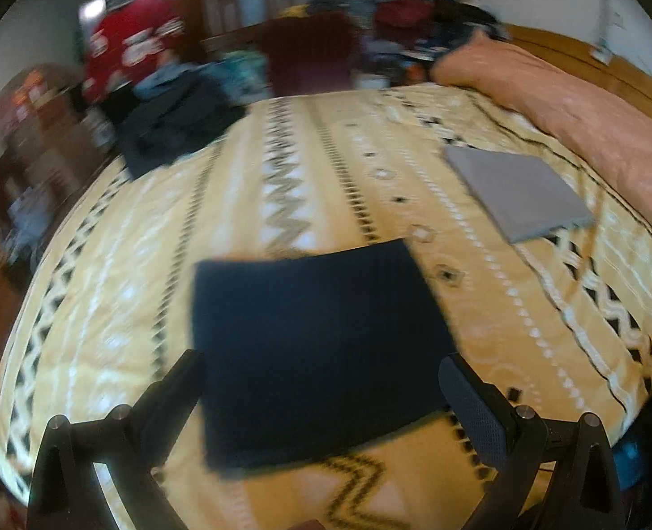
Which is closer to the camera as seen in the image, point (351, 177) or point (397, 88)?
point (351, 177)

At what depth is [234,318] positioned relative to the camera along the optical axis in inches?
12.60

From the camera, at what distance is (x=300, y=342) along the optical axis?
29.6cm

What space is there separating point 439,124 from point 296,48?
99.2 cm

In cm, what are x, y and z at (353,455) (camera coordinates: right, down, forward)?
(2.9, 19.5, 23.4)

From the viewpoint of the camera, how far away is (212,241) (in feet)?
1.552

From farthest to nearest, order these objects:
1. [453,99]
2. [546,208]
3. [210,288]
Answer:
[453,99] → [546,208] → [210,288]

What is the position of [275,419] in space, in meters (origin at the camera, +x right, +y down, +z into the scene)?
(-0.049, 0.150, 0.236)

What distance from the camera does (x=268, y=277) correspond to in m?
0.362

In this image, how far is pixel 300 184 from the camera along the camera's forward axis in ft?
1.895

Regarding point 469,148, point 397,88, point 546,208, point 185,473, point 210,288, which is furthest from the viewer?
point 397,88

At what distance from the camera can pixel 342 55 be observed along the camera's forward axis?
1248 mm

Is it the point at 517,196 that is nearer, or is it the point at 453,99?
the point at 517,196

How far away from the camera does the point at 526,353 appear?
0.290 metres

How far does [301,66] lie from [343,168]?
1.121 m

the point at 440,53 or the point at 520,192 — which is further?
the point at 440,53

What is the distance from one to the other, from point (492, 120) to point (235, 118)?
3.281ft

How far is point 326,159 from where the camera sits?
651 millimetres

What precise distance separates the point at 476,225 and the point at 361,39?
4.749 ft

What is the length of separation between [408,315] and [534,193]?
1.612 feet

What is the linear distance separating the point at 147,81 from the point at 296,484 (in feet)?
3.742

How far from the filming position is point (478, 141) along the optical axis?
71.9cm

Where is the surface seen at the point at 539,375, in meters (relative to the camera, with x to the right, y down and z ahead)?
(0.285, 0.144, 0.264)
